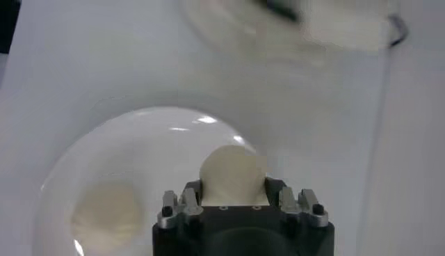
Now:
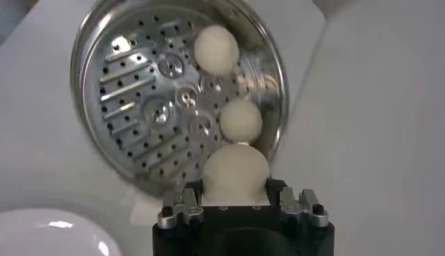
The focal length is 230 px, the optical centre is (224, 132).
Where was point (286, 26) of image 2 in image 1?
out of view
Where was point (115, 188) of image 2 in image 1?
[224, 83]
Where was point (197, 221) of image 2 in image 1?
on the gripper
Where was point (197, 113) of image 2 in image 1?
out of view
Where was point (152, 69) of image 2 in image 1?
out of view
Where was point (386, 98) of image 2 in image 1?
out of view
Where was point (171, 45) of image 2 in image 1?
out of view
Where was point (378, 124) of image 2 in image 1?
out of view
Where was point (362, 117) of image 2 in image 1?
out of view
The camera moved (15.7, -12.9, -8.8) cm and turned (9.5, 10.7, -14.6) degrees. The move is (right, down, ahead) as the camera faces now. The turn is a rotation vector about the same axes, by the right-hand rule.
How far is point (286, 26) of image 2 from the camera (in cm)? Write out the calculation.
Match in image 1: out of view, so can't triangulate
Estimated depth ~ 66.4 cm
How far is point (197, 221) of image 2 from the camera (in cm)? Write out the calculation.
Match in image 1: it moves with the camera, so can't triangulate
Estimated depth ~ 14.5 cm
